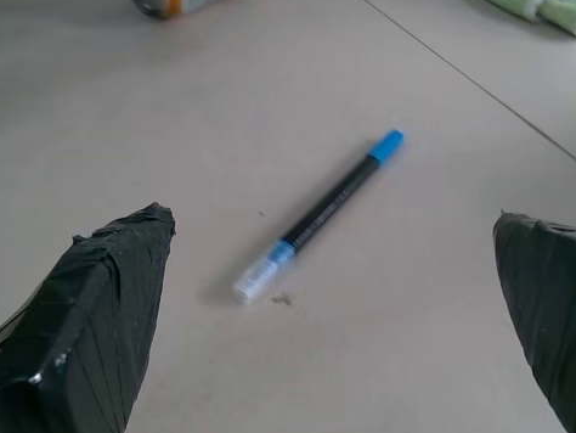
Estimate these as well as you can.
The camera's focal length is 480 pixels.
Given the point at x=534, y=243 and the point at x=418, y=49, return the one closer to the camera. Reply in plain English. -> Pretty sure it's the point at x=534, y=243.
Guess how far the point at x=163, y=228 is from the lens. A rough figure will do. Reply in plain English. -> Its depth is about 0.10 m.
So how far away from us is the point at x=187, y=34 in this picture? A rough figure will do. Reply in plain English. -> Roughly 0.36 m.
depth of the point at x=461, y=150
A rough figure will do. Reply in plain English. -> Looks like 0.28 m.
